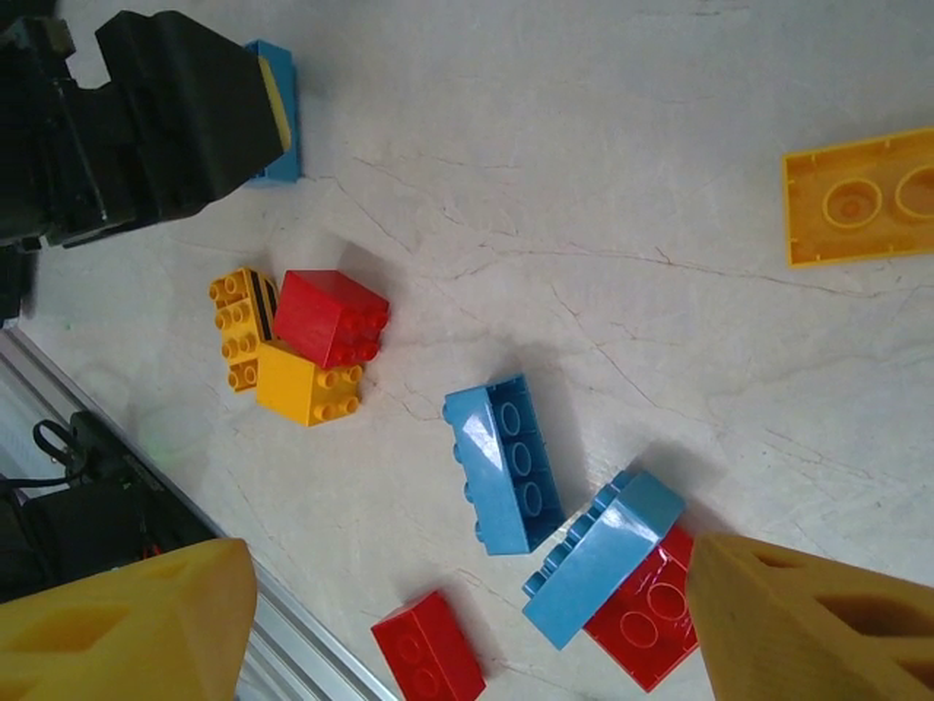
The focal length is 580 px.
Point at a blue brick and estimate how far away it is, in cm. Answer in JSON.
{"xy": [511, 489], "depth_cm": 20.9}
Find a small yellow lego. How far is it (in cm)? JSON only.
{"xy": [310, 395], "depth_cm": 26.1}
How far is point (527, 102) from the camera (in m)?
0.221
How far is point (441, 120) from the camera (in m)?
0.244
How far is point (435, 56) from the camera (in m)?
0.241
